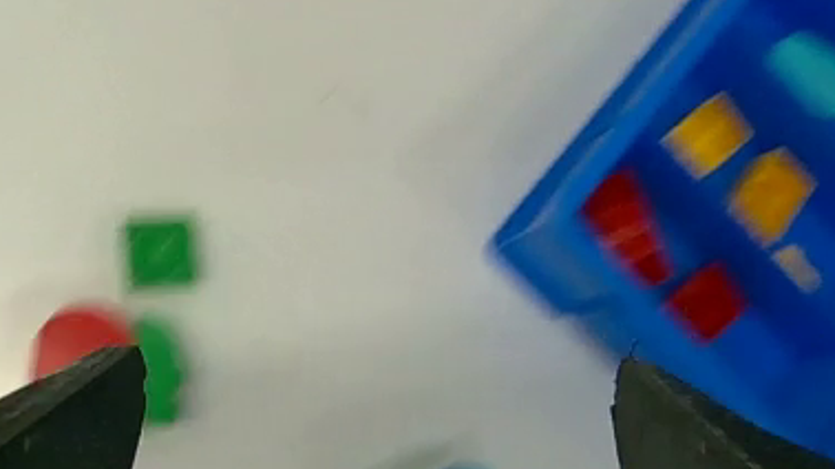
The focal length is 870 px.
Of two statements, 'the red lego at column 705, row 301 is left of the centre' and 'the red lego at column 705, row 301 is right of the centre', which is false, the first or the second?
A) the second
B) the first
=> B)
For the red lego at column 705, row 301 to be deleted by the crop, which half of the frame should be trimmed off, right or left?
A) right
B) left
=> A)
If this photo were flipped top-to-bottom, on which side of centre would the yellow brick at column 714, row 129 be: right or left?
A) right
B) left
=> A)
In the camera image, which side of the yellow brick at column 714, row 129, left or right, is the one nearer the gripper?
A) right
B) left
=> B)
